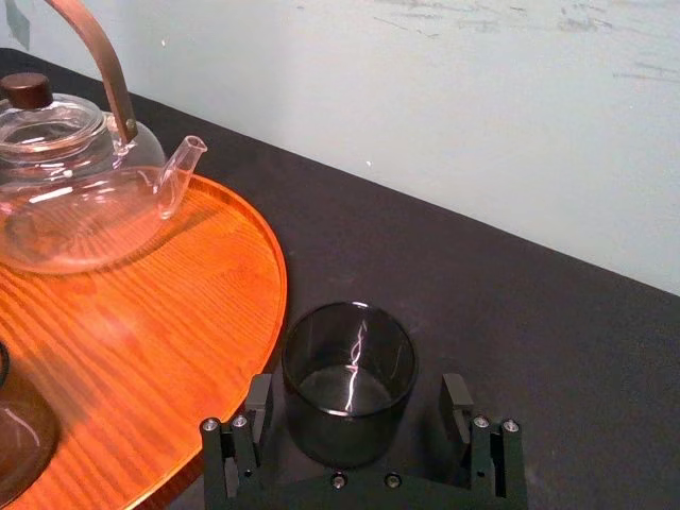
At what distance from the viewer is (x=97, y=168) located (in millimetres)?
279

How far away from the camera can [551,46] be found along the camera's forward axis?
293mm

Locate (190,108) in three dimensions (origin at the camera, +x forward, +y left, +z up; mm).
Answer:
(539, 197, 198)

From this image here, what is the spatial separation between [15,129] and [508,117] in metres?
0.353

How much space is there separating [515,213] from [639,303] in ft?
0.388

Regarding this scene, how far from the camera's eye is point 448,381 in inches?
6.72

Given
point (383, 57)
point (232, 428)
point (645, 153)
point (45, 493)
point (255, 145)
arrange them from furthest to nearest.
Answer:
1. point (255, 145)
2. point (383, 57)
3. point (645, 153)
4. point (45, 493)
5. point (232, 428)

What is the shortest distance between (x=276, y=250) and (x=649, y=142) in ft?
0.913

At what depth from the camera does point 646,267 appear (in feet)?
1.105

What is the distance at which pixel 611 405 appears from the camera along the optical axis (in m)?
0.251

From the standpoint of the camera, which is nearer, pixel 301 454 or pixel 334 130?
pixel 301 454

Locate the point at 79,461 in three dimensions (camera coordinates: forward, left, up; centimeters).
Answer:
(20.8, 13.2, -10.1)

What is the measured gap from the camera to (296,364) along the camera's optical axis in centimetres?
23.0

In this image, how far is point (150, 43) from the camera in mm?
515

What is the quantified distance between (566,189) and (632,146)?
54 millimetres

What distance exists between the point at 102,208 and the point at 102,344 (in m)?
0.092

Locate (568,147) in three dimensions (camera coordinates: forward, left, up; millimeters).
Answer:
(321, -175, 88)

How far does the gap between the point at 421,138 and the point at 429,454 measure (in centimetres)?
27.2

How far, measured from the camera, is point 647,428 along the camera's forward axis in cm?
24.1

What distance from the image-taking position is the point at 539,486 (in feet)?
0.700

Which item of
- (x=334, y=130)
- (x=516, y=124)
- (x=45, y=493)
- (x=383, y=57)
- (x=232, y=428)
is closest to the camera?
(x=232, y=428)

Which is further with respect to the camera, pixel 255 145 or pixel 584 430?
pixel 255 145
